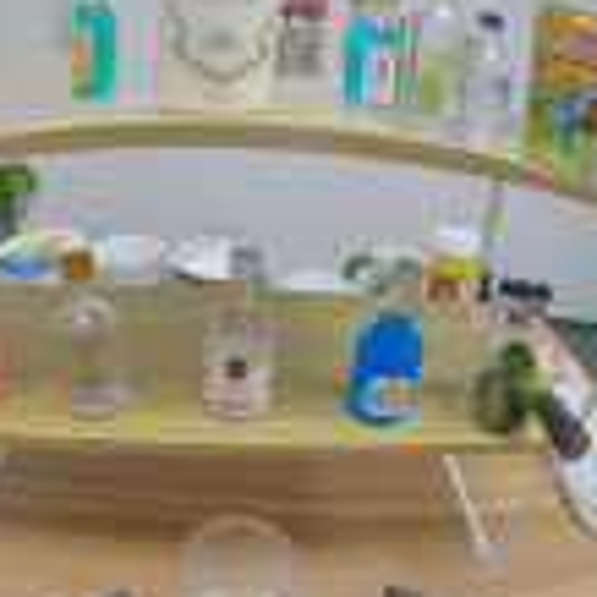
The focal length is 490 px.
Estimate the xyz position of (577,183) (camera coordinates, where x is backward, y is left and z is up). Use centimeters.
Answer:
(-20.1, -13.7, 6.1)

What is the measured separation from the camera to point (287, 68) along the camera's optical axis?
1808mm

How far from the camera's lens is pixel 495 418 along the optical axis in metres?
0.278

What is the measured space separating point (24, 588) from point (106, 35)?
41.5 cm

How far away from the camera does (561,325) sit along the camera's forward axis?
2574 mm

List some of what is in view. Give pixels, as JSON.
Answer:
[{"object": "empty glass", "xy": [232, 594]}]

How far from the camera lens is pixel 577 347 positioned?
2456 millimetres

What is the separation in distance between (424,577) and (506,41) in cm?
223.6

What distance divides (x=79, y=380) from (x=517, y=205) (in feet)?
7.796

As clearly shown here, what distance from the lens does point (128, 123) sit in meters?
0.172

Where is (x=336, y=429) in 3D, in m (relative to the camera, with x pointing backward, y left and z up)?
(-0.275, -0.024, -0.077)

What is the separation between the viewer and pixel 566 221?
227.2 cm

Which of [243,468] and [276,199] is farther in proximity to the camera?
[276,199]

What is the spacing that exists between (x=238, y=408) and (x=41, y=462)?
0.909 feet

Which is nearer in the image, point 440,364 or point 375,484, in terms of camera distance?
point 440,364

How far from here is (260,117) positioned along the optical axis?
191 millimetres

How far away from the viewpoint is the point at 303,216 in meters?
2.116

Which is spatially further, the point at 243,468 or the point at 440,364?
the point at 243,468
